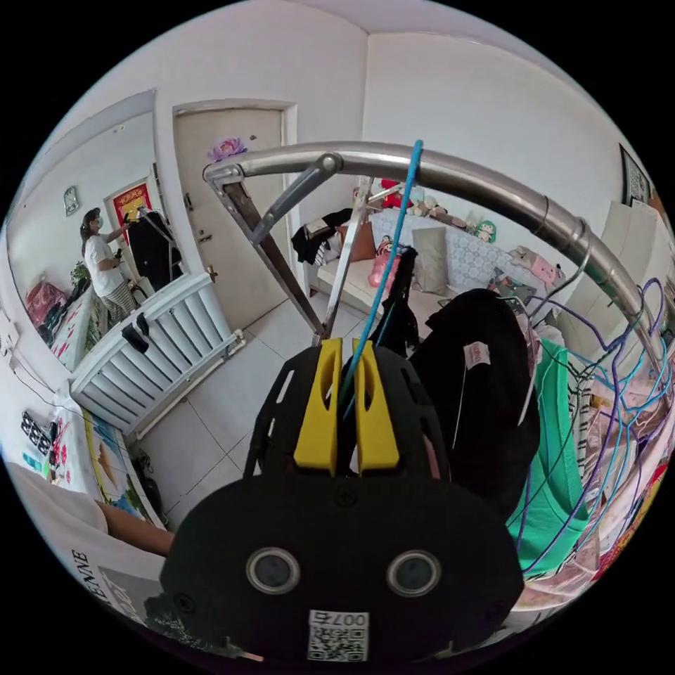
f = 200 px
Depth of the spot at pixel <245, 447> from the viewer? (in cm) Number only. 137.8
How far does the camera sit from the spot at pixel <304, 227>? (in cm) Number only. 178.4
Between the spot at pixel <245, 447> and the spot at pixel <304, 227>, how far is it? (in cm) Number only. 211.6
